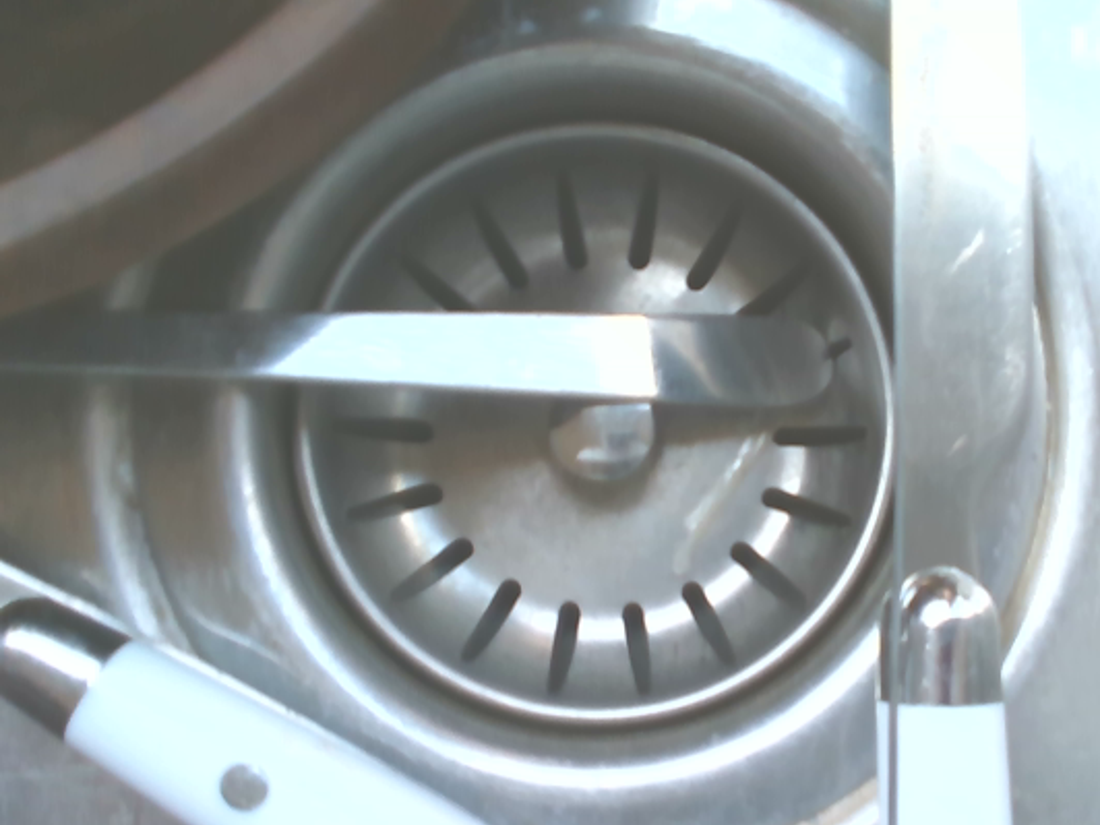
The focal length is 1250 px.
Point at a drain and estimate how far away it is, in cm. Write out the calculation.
Position in the image: (600, 561)
Endpoints: (581, 720), (601, 127)
Apparent size = sqrt((601 - 581)^2 + (720 - 127)^2) = 593 px
Physical size ≈ 7.6 cm
Depth = focal length * physical size / apparent size = 1250 * 7.6 / 593 = 16.0 cm
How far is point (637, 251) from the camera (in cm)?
17.1
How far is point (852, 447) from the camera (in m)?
0.172
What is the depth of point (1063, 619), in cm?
15.1
